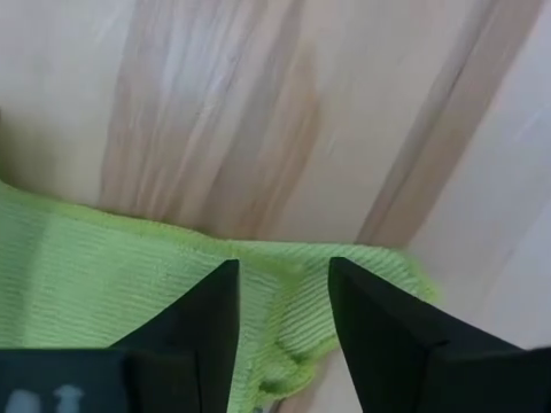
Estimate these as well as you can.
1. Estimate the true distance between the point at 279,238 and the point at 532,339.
84 millimeters or so.
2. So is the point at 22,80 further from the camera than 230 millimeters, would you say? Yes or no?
no
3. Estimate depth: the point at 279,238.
That's 118 millimeters.
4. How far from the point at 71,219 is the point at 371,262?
It comes to 96 millimeters.
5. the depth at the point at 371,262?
Somewhere near 114 millimeters.
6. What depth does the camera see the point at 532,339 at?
Around 120 millimeters.
